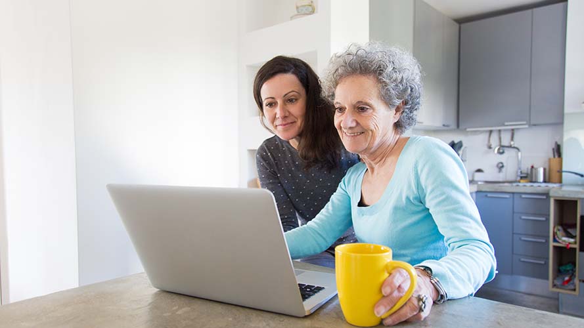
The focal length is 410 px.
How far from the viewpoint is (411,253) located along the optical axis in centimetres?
95

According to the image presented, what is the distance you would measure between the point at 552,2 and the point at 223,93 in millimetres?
2979

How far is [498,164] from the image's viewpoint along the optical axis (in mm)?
3832

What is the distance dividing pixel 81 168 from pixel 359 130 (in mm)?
1428

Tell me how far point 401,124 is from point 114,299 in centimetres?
78

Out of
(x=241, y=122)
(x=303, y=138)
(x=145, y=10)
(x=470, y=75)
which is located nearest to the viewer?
(x=303, y=138)

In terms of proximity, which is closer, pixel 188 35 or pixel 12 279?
pixel 12 279

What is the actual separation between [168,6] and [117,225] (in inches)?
47.4

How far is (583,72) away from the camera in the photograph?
122 inches

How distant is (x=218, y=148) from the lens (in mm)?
2578

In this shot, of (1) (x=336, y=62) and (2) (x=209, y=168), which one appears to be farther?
(2) (x=209, y=168)

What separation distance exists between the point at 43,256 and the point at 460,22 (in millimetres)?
4008

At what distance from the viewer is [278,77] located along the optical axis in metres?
1.41

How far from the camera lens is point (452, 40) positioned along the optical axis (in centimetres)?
381

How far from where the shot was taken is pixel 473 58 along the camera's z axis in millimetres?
3820

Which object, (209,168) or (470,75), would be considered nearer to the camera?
(209,168)

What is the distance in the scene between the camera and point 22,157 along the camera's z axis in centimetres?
161

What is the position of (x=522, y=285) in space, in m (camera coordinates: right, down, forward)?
(1.84, 0.97, 3.29)

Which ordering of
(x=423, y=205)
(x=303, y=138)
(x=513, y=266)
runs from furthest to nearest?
1. (x=513, y=266)
2. (x=303, y=138)
3. (x=423, y=205)

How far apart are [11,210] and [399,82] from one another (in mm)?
1507

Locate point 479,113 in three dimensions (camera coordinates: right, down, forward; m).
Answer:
(1.72, -0.47, 3.79)

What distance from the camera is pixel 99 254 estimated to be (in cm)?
197

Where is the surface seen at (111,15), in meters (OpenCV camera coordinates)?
(-0.87, -0.72, 2.00)
